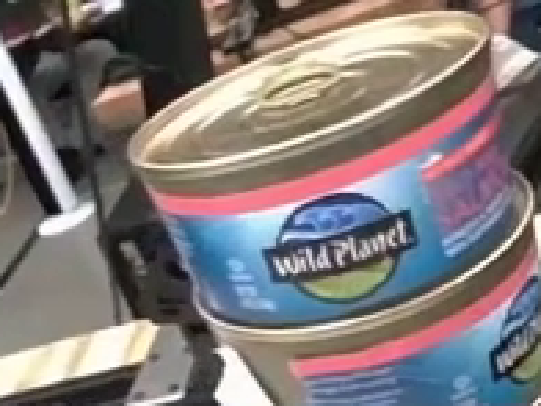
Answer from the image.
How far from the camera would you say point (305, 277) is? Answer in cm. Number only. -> 15.2
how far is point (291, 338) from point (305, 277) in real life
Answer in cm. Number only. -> 1.3
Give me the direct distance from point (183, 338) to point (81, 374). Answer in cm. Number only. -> 11.7
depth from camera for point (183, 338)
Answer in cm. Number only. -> 75.3
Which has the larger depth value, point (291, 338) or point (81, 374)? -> point (81, 374)
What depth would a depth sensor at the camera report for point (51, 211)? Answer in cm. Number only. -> 426.6
